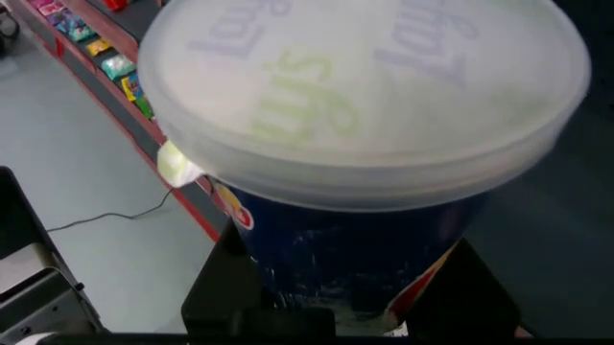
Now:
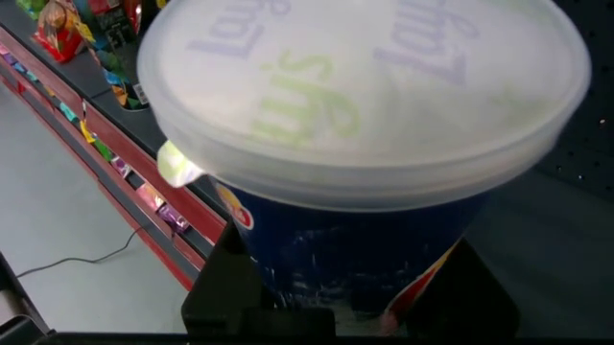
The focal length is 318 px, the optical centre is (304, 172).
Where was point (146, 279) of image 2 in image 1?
[180, 236]
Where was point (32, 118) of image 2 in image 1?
[71, 81]
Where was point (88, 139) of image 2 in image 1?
[129, 97]
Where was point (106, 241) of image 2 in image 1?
[143, 199]
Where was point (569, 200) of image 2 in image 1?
out of view
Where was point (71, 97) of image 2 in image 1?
[127, 44]
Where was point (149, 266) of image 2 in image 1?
[183, 225]
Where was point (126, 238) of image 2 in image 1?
[161, 197]
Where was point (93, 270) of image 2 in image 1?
[131, 226]
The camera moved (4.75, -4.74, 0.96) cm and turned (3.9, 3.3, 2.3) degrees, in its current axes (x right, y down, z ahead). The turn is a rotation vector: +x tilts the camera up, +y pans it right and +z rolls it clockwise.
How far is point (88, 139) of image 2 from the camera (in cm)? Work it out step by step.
In image 1: (129, 97)
Lens distortion: small
With the camera's turn undone = (129, 97) rotated by (-3.9, -3.3, -2.3) degrees = (104, 125)
Parallax in x = 104 − 88 = 16 px
Pixels from centre = 104 − 304 = -200 px
Depth = (focal length × move right − pixels from centre × move ahead) / parallax = (318 × 4.75 − (-200) × 0.96) / 16 = (1510.5 − (-192)) / 16 = 1702.5 / 16 = 106.4 cm
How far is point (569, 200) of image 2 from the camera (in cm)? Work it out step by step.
In image 1: out of view, so can't triangulate
Depth ≈ 34.3 cm
